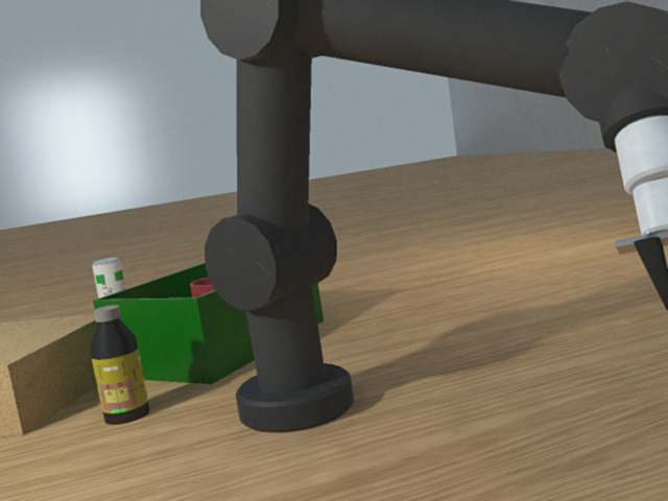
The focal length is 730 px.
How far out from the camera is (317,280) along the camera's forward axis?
0.828 metres

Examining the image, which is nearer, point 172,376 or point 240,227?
point 240,227

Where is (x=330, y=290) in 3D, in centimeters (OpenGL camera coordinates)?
(-0.7, -8.2, -147.8)

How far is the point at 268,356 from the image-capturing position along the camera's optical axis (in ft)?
2.621

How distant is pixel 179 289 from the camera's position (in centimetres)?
121.9

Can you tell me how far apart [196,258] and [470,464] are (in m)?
1.693

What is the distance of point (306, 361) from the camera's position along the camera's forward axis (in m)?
0.802

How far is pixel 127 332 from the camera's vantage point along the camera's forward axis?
88.8cm

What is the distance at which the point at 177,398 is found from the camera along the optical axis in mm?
948

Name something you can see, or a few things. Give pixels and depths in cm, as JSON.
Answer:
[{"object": "bottle", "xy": [118, 368], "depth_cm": 87.3}]

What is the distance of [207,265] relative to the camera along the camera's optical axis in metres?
0.801

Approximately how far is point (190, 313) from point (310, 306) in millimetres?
239

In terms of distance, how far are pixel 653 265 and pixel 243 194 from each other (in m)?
0.405

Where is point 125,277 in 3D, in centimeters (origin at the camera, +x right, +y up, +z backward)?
(-59.2, -7.6, -207.0)

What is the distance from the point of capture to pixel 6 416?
892mm

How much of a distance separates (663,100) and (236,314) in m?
0.636

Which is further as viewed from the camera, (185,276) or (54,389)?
(185,276)

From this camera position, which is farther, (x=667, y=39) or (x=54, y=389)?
(x=54, y=389)
